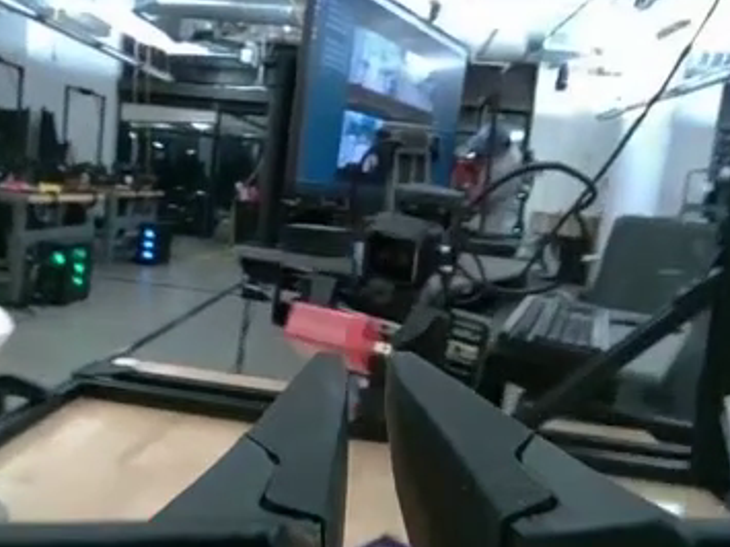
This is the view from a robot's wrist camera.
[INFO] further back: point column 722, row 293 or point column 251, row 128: point column 251, row 128
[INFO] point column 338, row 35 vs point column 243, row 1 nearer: point column 338, row 35
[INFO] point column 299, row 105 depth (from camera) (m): 1.15
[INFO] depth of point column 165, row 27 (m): 5.45
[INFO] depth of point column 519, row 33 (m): 5.16
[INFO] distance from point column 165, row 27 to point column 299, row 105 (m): 4.91
